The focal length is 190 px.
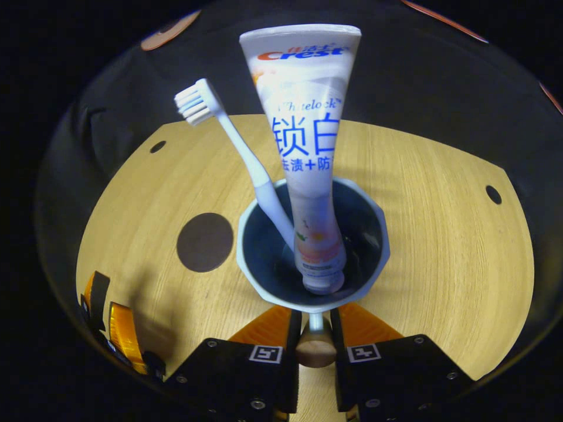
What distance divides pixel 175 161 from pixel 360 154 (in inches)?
15.25

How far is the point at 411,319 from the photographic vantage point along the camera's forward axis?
14.6 centimetres

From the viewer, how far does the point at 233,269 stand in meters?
0.218

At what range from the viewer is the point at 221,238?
9.64 inches

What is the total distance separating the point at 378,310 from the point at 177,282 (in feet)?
0.850

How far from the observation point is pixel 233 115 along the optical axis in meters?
0.452

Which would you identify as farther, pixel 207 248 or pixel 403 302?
pixel 207 248

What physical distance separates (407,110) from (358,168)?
0.652ft

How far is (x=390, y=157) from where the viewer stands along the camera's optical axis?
29.1 cm

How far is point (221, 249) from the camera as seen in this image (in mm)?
235

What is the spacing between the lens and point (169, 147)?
0.411 meters

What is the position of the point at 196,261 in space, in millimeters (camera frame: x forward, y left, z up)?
(230, 118, -75)

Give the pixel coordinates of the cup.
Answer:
(372,247)

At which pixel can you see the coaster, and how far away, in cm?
(205,242), 24.4 cm

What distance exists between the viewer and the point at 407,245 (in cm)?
20.1

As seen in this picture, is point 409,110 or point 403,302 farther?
point 409,110

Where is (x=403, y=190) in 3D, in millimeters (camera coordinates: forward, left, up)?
(249, -188, 38)

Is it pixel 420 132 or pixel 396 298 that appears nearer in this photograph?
pixel 396 298

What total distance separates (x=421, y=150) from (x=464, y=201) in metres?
0.151
